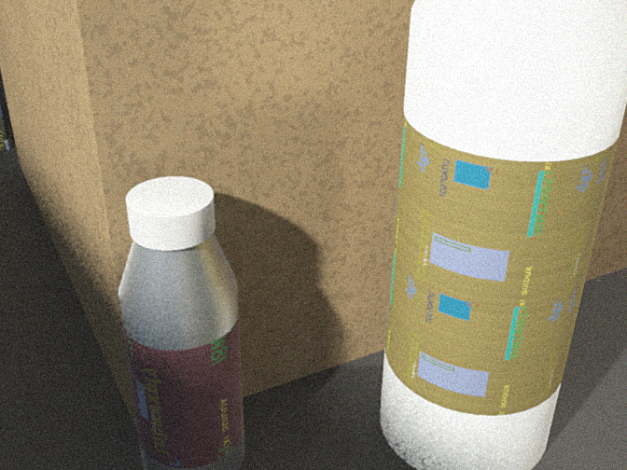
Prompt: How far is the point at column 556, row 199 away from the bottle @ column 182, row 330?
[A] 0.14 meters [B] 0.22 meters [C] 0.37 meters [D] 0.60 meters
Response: [A]

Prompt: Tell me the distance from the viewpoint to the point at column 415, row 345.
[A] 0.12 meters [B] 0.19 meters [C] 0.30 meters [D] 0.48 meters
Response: [C]

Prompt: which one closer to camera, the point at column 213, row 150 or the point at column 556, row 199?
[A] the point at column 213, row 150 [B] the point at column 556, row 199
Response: [B]

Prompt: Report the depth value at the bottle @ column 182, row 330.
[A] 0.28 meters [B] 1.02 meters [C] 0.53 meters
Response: [A]

